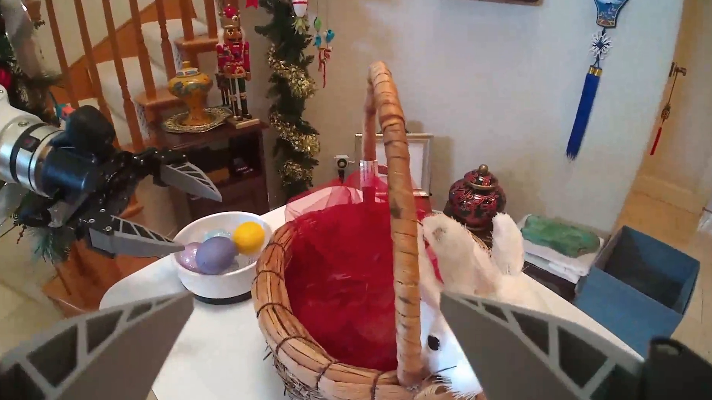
1. I'm curious how wide the purple egg at x=217, y=254 is.
about 47 mm
2. Which of these two is further from the camera: the purple egg at x=217, y=254, the basket handle at x=382, y=102?
the purple egg
3. How far away does the white bowl at x=214, y=288 sit from the point where this was shot?
about 429 mm
